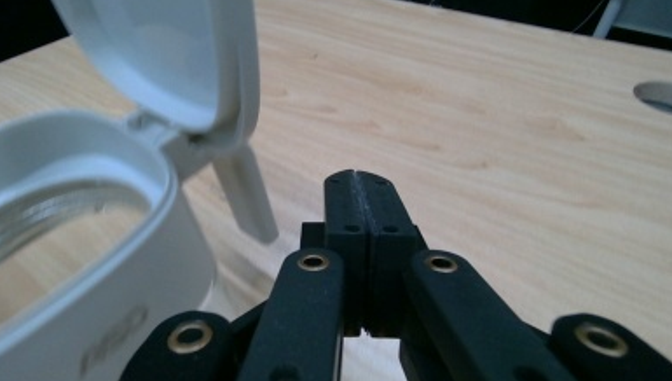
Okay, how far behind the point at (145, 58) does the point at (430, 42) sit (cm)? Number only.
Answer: 25.7
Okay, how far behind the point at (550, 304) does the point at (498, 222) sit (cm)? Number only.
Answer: 3.5
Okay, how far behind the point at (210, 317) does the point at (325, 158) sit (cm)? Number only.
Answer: 19.6
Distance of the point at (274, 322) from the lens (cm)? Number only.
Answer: 5.8
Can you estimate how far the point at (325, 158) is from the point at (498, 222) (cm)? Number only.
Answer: 11.4
